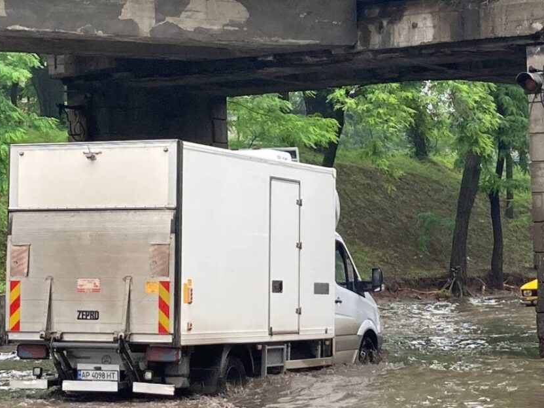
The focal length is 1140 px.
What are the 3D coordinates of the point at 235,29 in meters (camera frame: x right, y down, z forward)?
(-0.59, -2.79, 18.28)

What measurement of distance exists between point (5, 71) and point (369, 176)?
79.6 ft

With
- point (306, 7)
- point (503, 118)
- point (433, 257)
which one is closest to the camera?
point (306, 7)

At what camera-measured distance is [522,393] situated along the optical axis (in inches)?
536

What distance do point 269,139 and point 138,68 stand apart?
8.70 meters

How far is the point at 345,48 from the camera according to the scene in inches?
771

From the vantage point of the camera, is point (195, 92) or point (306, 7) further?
point (195, 92)

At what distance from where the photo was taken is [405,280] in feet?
126

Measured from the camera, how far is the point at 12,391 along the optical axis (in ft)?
47.8

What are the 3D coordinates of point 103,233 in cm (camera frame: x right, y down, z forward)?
(-187, 32, 1271)

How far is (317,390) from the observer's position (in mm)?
13860

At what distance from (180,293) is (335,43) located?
26.9 feet

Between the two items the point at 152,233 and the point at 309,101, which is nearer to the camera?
the point at 152,233

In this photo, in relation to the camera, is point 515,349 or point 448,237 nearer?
point 515,349

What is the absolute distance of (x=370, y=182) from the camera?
153ft

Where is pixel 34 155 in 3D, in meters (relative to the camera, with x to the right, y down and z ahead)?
(-2.74, -0.56, 13.16)

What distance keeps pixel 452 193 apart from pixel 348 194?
677cm

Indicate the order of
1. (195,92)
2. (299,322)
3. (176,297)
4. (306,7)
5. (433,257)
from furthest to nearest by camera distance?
(433,257)
(195,92)
(306,7)
(299,322)
(176,297)

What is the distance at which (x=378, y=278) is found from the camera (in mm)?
16102

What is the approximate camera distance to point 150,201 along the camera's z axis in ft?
41.0

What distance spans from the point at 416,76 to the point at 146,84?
5445 mm

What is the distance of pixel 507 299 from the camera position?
35663 millimetres

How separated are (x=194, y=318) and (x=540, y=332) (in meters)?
6.96
